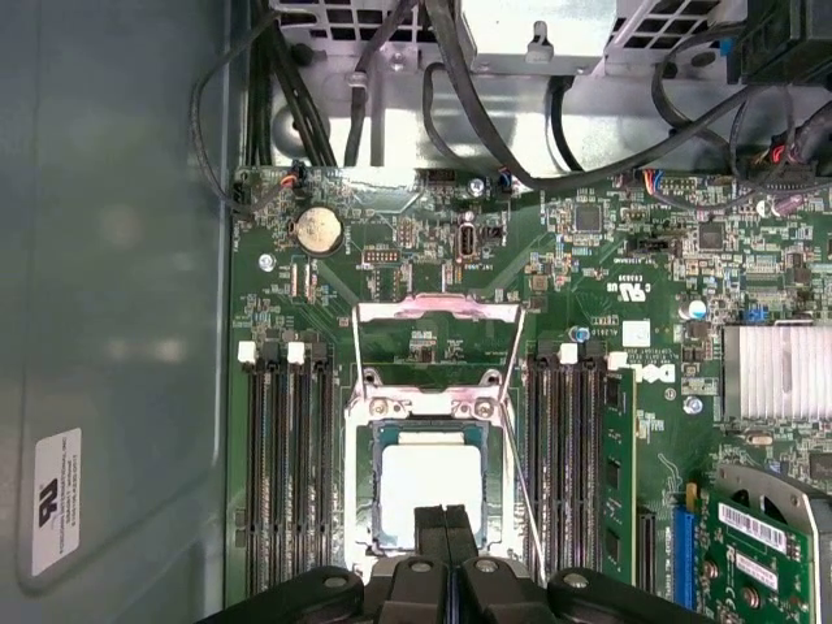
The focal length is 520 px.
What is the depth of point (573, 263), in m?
0.236
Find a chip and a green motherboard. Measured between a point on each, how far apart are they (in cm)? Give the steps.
Chip: at (588, 215), depth ≈ 23.7 cm
Green motherboard: at (616, 289), depth ≈ 23.6 cm
Gap across the image ≈ 3.7 cm
Depth gap = 23.7 - 23.6 = 0.1 cm
Total distance = √(gap across the image² + depth gap²) = √(3.7² + 0.1²) = 3.7 cm
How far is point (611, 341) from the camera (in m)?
0.235
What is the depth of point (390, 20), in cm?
22.2
